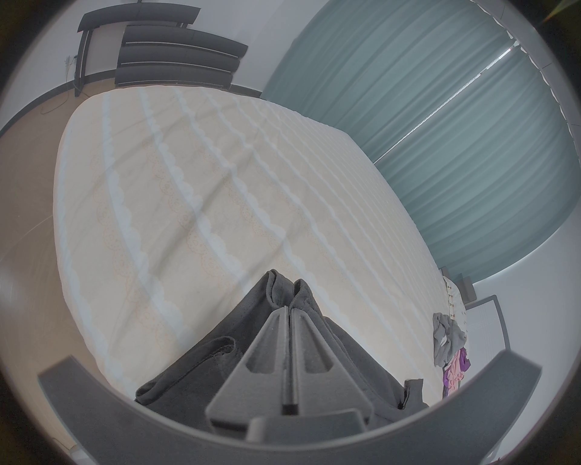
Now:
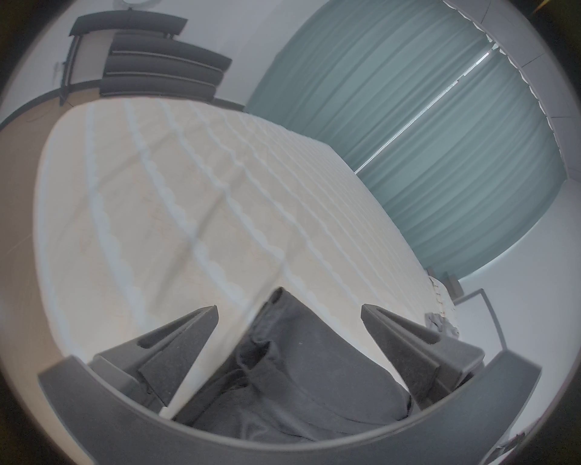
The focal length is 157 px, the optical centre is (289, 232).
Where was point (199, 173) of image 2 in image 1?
[209, 154]
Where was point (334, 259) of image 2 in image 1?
[339, 245]
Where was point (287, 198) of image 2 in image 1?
[295, 181]
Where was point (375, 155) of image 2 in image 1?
[395, 145]
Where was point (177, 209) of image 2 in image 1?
[185, 186]
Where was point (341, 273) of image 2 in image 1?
[345, 259]
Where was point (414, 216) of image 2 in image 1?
[431, 212]
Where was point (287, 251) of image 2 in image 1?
[289, 231]
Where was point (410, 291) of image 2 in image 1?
[419, 287]
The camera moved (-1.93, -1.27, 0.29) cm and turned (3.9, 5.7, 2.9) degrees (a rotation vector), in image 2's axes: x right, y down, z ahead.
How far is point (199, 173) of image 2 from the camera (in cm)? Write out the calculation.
In image 1: (209, 154)
Lens distortion: too large to triangulate
Depth ~ 20.4 cm
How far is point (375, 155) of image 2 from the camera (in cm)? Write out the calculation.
In image 1: (395, 145)
Lens distortion: too large to triangulate
Depth ~ 125.9 cm
